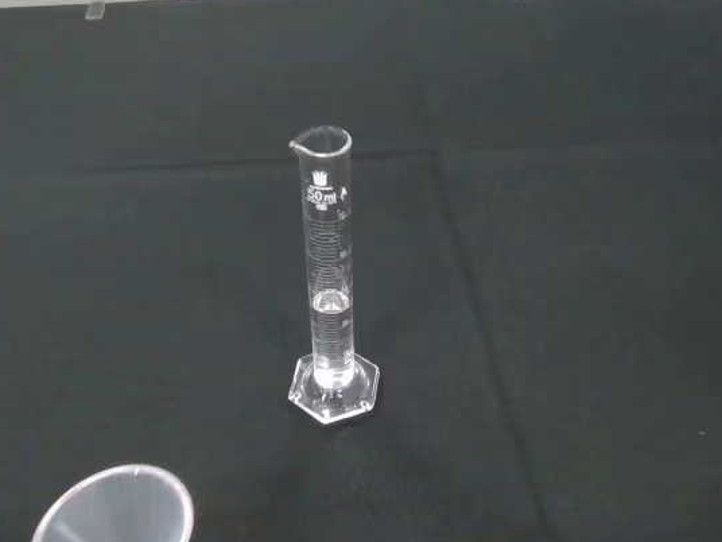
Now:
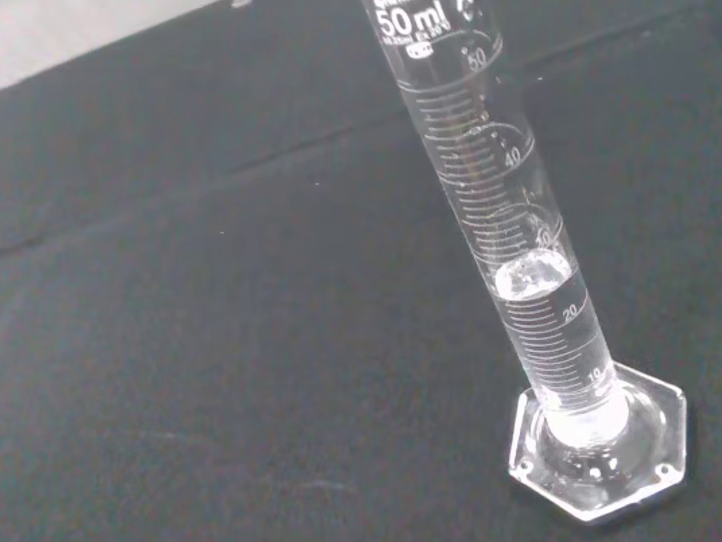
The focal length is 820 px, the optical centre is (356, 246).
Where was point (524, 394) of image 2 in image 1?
[300, 359]
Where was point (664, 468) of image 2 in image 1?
[364, 403]
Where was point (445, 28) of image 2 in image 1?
[334, 202]
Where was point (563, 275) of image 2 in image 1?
[346, 306]
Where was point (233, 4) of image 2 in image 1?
[86, 16]
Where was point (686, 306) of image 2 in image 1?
[387, 326]
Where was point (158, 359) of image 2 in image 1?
[46, 300]
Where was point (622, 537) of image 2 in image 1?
[340, 432]
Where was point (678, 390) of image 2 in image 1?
[377, 368]
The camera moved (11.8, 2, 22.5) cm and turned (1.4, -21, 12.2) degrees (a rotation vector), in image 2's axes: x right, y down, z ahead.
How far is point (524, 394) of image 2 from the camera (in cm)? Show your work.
Match in image 1: (300, 359)
Lens distortion: small
Corrected for the turn = (300, 359) rotated by (-1.4, 21, -12.2) degrees = (636, 362)
Shift in x = 636 - 524 = 112 px
Pixels from centre = 636 - 356 = 280 px
Depth = (focal length * move right - pixels from centre * move ahead) / shift = (820 * 11.8 - 280 * 22.5) / 112 = (9676 - 6300) / 112 = 3376 / 112 = 30.1 cm
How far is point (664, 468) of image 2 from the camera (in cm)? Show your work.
Match in image 1: (364, 403)
Lens distortion: small
Corrected for the turn = (364, 403) rotated by (-1.4, 21, -12.2) degrees = (718, 398)
Shift in y = 398 - 468 = -70 px
Pixels from centre = 398 - 246 = 152 px
Depth = (focal length * move down - pixels from centre * move ahead) / shift = (820 * 2 - 152 * 22.5) / (-70) = (1640 - 3420) / (-70) = -1780 / (-70) = 25.4 cm
